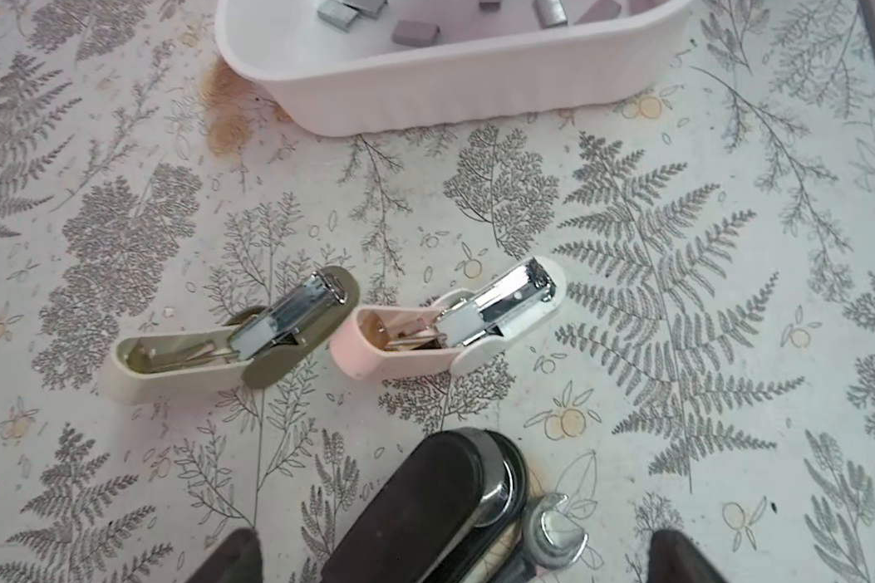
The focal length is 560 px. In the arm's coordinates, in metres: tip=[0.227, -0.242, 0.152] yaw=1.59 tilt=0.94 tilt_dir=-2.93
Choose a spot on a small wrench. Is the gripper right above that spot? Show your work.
Small wrench: pixel (552, 541)
Where the gripper would land: (547, 542)
Offset right in the picture: about 0.002 m
Offset up in the picture: about 0.000 m
Picture right, in the arm's axes = (cos(yaw), sin(yaw)) = (cos(1.59), sin(1.59)) = (-0.019, 1.000)
Picture up, in the arm's axes = (-sin(yaw), cos(yaw)) = (-1.000, -0.019)
Move = offset right * picture right + offset up * picture up = 0.002 * (-0.019, 1.000) + 0.000 * (-1.000, -0.019) = (0.000, 0.002) m
New position = tip + move = (0.227, -0.242) + (0.000, 0.002) = (0.227, -0.240) m
Length of the move = sqrt(0.000^2 + 0.002^2) = 0.002 m
Lined up (within 0.02 m)? 0.002 < 0.02, so yes
